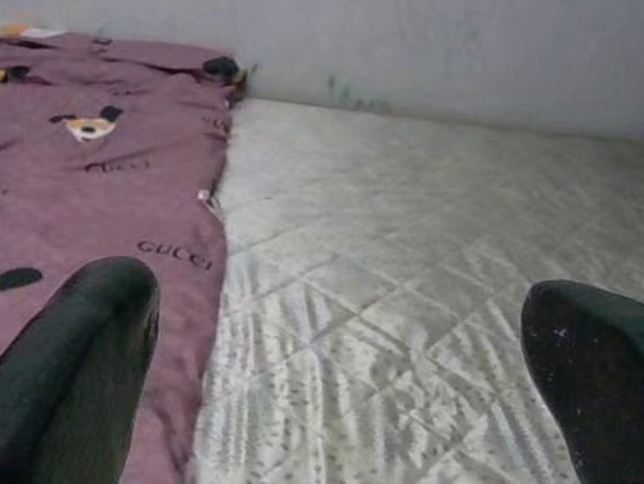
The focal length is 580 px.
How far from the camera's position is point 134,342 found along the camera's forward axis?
0.090m

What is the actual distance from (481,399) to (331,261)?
27.7 centimetres

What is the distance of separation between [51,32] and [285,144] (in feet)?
1.834

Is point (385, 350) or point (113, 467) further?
point (385, 350)

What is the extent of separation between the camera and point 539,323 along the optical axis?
97mm

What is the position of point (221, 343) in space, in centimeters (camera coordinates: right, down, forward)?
(-10.9, 11.0, 62.0)

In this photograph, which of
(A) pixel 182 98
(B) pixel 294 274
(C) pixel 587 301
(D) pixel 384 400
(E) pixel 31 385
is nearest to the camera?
(E) pixel 31 385

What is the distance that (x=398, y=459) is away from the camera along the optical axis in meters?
0.528

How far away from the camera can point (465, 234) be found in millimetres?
931

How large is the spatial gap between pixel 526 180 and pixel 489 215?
223 mm

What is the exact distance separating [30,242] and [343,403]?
42.3 centimetres

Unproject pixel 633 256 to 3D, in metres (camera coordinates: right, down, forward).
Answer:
(0.510, 0.025, 0.960)

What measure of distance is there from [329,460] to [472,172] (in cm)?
77.8

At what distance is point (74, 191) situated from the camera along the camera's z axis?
802 mm

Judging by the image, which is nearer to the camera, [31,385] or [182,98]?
[31,385]

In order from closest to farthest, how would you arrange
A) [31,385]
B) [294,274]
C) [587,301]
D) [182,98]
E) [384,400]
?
[31,385]
[587,301]
[384,400]
[294,274]
[182,98]

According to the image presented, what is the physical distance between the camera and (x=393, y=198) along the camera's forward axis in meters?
0.995

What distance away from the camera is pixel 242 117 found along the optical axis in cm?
121.6

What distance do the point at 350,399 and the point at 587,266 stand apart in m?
0.515

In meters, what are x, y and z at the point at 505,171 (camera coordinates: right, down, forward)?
(0.372, -0.142, 1.191)

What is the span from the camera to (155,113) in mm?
1048

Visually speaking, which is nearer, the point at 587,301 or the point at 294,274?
the point at 587,301

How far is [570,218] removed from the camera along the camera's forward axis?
1051 millimetres
